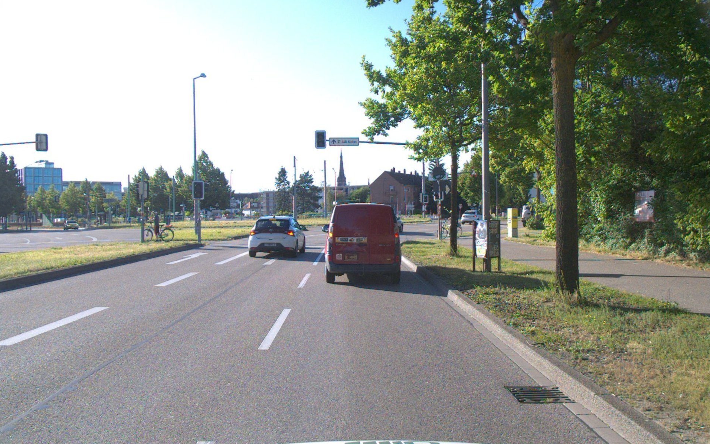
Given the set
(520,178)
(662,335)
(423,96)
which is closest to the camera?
(662,335)

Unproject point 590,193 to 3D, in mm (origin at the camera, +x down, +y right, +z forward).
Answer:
(-934, 8212, 20822)

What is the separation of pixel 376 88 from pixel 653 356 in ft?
43.2

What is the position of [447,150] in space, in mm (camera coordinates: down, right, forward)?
(-2278, 3069, 19883)

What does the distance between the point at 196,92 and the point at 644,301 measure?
33335 mm

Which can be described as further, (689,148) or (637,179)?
(637,179)

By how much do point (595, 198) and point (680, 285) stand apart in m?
9.44

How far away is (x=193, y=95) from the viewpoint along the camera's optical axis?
37.6m

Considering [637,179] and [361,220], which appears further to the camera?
[637,179]

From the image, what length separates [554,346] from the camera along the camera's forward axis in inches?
257

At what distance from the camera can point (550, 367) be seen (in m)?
6.01

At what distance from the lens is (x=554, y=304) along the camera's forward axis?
352 inches

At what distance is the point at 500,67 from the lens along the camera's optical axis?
10.6 meters

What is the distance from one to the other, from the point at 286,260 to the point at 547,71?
1213cm

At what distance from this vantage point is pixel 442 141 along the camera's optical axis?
19070 mm

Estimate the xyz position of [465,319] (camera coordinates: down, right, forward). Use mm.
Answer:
(1423, 1690, 9173)

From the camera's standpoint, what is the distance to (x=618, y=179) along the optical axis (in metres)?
19.1

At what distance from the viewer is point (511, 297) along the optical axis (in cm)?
1016

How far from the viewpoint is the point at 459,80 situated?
1644 cm

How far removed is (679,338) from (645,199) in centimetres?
1151

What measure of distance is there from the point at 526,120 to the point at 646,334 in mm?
11259

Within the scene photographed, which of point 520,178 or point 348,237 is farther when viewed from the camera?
point 520,178

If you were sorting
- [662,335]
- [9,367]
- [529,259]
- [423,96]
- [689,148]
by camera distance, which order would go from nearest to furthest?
[9,367] < [662,335] < [689,148] < [529,259] < [423,96]
